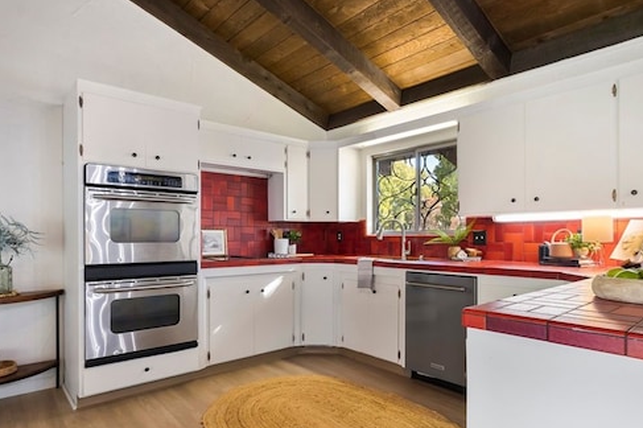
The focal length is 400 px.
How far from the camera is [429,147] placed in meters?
3.87

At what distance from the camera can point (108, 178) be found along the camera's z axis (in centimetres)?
282

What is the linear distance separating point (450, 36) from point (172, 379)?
11.1ft

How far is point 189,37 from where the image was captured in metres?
3.61

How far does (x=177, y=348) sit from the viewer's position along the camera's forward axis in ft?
9.93

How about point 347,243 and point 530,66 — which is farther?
point 347,243

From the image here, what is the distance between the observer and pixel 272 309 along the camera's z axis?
3587 mm

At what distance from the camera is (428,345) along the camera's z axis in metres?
2.92

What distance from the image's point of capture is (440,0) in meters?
2.60

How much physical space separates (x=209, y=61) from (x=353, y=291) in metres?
2.45

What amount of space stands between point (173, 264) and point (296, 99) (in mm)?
2232

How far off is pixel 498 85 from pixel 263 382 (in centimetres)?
297

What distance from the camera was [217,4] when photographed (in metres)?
3.41

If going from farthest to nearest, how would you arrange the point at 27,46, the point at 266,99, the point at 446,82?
1. the point at 266,99
2. the point at 446,82
3. the point at 27,46

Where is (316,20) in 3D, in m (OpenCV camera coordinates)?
(-0.04, -1.50, 3.22)

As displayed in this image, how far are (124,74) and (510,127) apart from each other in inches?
118

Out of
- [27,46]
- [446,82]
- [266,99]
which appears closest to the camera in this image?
[27,46]

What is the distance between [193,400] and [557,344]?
102 inches

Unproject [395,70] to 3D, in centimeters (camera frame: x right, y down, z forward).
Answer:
(67, -129, 367)

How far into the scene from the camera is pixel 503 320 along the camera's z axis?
3.13 ft

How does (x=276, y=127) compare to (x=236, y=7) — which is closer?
(x=236, y=7)

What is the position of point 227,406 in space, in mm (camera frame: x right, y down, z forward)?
(-626, 1291, 2629)
